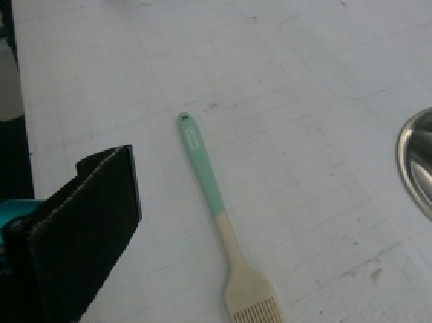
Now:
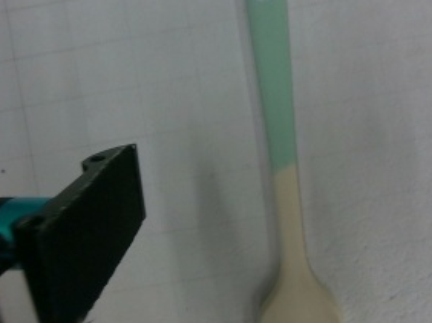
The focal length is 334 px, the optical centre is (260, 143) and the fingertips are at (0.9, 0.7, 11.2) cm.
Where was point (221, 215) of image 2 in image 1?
[192, 250]
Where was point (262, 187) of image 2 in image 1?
[211, 229]
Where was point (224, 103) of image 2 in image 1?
[185, 195]
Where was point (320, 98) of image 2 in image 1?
[231, 183]
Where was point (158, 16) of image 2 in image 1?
[147, 167]
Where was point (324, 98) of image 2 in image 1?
[232, 182]
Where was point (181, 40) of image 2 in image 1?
[160, 174]
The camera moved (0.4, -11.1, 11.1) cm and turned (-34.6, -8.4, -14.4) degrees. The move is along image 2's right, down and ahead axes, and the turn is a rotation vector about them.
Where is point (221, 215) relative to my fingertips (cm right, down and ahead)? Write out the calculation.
Same point in image 1: (192, 250)
Lens distortion: small
Corrected for the turn = (192, 250) rotated by (34.6, 8.4, 14.4) degrees = (244, 30)
Parallax in y = 30 - 215 = -185 px
Pixels from centre = 30 - 143 = -113 px
Depth = (focal length × move down - pixels from centre × move ahead) / parallax = (334 × (-11.1) - (-113) × 11.1) / (-185) = (-3707.4 - (-1254.3)) / (-185) = -2453.1 / (-185) = 13.3 cm
Right of the camera = (x - centre x) × depth / focal length = (221 - 260) × 13.3 / 334 = -1.6 cm
Down from the camera = (y - centre y) × depth / focal length = (215 - 143) × 13.3 / 334 = 2.9 cm
Offset = (right, down, depth) - fingertips = (-1.6, 2.9, 13.3) - (0.9, 0.7, 11.2) = (-2.5, 2.2, 2.1) cm
Between the fingers? no
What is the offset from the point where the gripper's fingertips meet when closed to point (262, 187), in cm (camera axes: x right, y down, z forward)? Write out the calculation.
Same point in image 1: (211, 229)
Lens distortion: small
Corrected for the turn = (211, 229) rotated by (34.6, 8.4, 14.4) degrees = (267, 13)
Parallax in y = 13 - 187 = -174 px
Pixels from centre = 13 - 143 = -130 px
Depth = (focal length × move down - pixels from centre × move ahead) / parallax = (334 × (-11.1) - (-130) × 11.1) / (-174) = (-3707.4 - (-1443)) / (-174) = -2264.4 / (-174) = 13.0 cm
Right of the camera = (x - centre x) × depth / focal length = (262 - 260) × 13.0 / 334 = 0.1 cm
Down from the camera = (y - centre y) × depth / focal length = (187 - 143) × 13.0 / 334 = 1.7 cm
Offset = (right, down, depth) - fingertips = (0.1, 1.7, 13.0) - (0.9, 0.7, 11.2) = (-0.8, 1.0, 1.8) cm
Between the fingers? maybe
